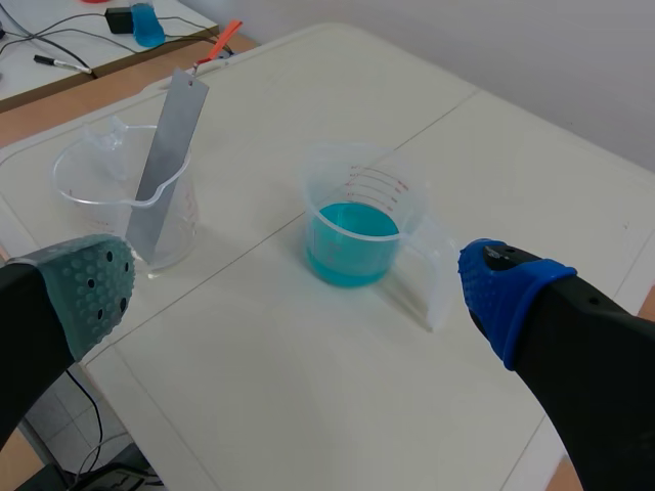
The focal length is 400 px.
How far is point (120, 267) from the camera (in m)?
0.103
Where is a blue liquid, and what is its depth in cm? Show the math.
Location: (148, 33)
Edges: (133, 29), (158, 20)
Apparent size = sqrt((158 - 133)^2 + (29 - 20)^2) = 27 px
Actual size: about 6.1 cm
Depth = focal length * actual size / apparent size = 400 * 6.1 / 27 = 90.4 cm
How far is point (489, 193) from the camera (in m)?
0.416
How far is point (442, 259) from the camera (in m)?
0.266
